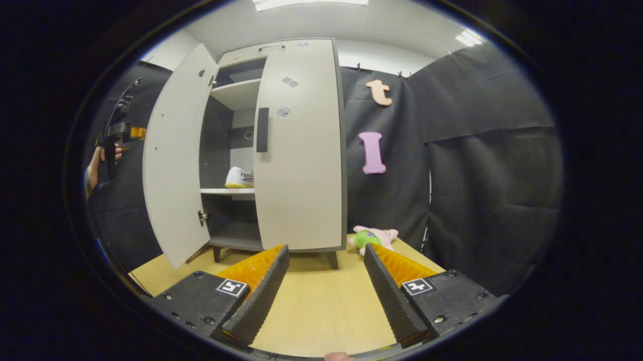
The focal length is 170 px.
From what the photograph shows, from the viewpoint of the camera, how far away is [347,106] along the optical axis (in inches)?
38.27

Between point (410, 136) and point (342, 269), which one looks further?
point (410, 136)

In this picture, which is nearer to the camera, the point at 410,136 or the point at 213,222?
the point at 213,222

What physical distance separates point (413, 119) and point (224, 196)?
131.6 cm

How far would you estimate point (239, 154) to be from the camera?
2.298 feet

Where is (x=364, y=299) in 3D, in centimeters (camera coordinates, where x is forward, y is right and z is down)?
(32.5, 11.7, 36.3)

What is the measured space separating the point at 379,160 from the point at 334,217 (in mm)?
651

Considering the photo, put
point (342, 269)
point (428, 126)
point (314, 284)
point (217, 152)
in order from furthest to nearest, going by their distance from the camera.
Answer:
point (428, 126), point (217, 152), point (342, 269), point (314, 284)

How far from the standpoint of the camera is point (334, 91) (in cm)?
43.8

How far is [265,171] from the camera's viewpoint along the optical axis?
0.431 m

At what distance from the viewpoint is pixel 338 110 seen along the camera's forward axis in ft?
1.472

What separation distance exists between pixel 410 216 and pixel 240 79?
1443 mm

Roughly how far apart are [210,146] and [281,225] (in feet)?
1.482

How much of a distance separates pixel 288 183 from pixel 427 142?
3.411 ft

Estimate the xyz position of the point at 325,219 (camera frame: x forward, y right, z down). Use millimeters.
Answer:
(477, 9, 119)

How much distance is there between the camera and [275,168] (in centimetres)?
43.4

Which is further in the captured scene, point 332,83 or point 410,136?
point 410,136

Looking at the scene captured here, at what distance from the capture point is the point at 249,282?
79mm

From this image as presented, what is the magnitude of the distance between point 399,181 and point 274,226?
2.907 ft

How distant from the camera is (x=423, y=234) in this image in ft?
3.417

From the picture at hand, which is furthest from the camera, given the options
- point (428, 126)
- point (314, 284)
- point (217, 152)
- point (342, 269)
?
point (428, 126)

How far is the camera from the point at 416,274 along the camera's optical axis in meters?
0.079

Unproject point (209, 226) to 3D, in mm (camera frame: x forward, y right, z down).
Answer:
(467, -414, 177)
